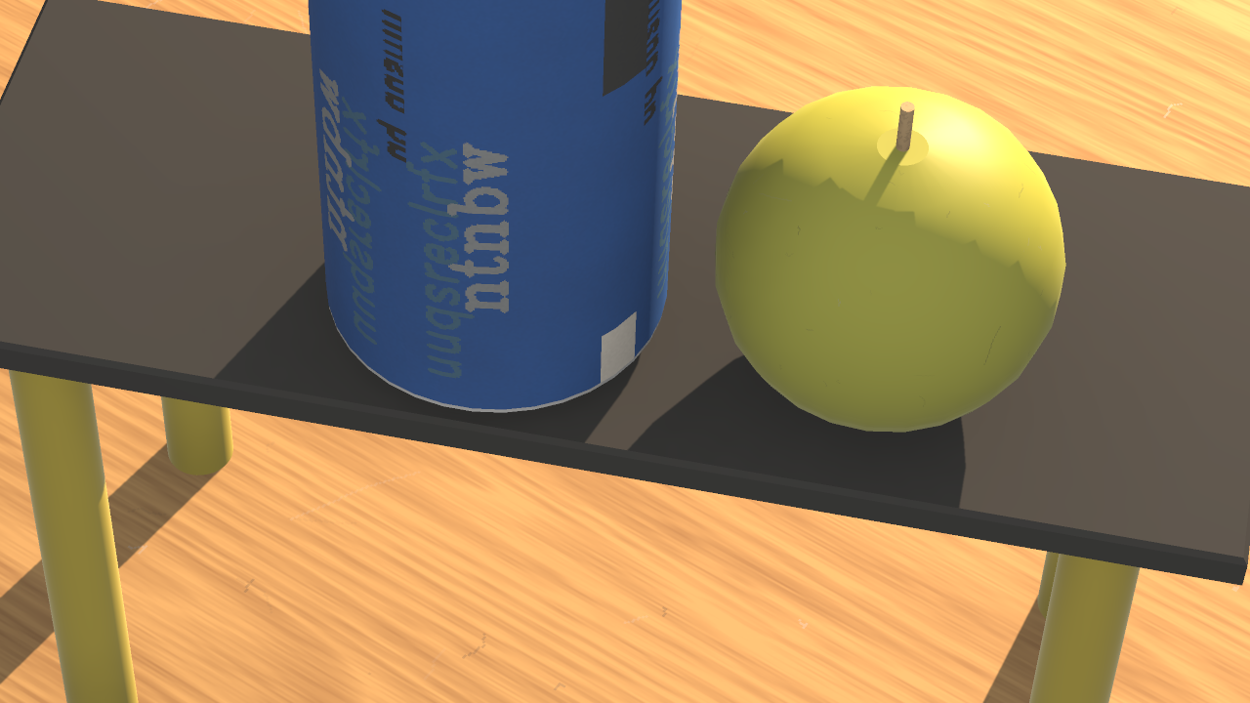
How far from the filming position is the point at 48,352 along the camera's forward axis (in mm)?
653

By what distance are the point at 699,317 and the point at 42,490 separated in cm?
14.0

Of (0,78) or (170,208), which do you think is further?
(0,78)

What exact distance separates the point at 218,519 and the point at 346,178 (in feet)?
0.674

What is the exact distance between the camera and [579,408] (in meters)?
0.647

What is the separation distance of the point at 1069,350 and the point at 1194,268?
34 millimetres

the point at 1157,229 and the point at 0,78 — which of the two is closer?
the point at 1157,229

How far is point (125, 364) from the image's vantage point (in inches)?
25.66

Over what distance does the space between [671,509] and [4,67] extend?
0.225 meters

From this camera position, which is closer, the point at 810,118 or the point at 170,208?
the point at 810,118

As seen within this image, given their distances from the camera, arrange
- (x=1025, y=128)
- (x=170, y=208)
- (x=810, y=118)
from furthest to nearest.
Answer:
(x=1025, y=128) → (x=170, y=208) → (x=810, y=118)

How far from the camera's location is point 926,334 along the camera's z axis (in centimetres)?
60.5

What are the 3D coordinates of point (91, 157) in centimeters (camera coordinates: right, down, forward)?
(-10.7, -3.9, 68.7)

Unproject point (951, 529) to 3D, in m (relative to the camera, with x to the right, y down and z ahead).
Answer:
(0.061, 0.033, 0.637)

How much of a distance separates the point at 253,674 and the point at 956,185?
240 mm

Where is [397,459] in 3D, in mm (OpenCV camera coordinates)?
(-54, 26, 812)

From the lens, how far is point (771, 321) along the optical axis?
0.614m

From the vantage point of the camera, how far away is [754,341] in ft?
2.037

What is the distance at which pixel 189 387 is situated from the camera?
0.652 m

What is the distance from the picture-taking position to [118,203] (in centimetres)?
67.9

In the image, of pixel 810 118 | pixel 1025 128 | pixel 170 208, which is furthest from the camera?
pixel 1025 128

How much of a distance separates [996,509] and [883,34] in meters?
0.298

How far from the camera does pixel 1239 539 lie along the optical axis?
0.631 metres
